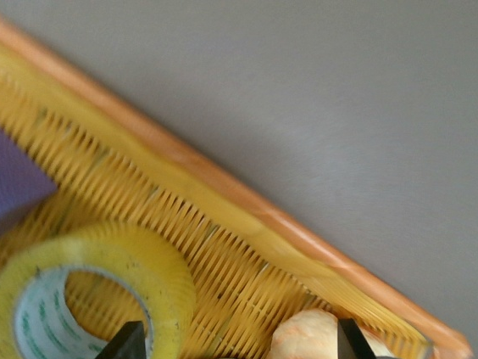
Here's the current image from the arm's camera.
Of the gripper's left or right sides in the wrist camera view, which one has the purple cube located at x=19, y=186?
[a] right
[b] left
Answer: b
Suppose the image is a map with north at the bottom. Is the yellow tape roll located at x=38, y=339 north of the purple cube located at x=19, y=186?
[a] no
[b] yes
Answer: b
